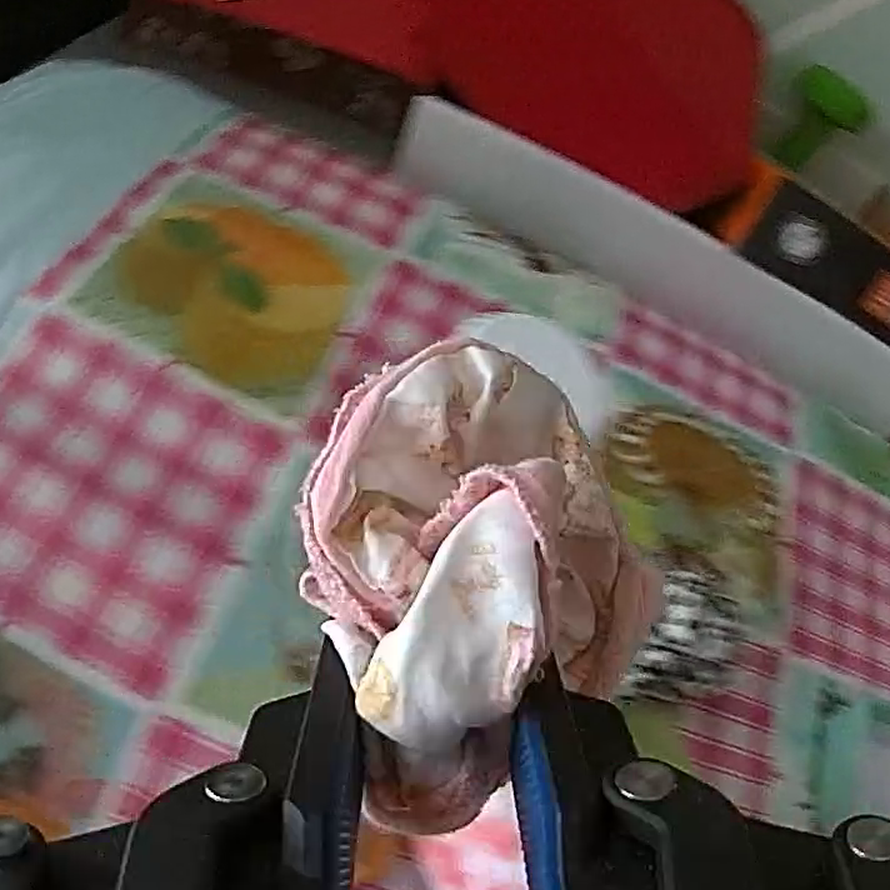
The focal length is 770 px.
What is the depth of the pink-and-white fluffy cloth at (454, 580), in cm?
10.5
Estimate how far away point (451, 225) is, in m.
0.407
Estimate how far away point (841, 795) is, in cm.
28.4
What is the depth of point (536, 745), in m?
0.084
